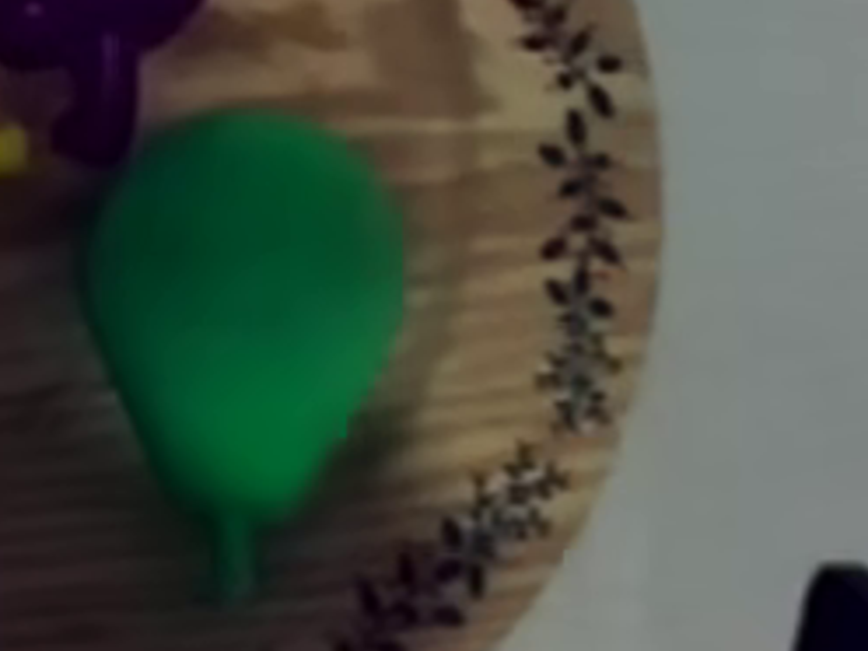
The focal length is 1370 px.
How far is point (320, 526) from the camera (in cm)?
28.8
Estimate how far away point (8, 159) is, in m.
0.263
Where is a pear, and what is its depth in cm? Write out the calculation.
Pixel: (243, 320)
Endpoints: (146, 446), (339, 137)
Span in the image = √((339 - 146)² + (446 - 137)²) = 364 px
Real span ≈ 6.7 cm
Depth = focal length · real span / span in the image = 1370 · 6.7 / 364 = 25.2 cm
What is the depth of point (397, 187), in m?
0.307
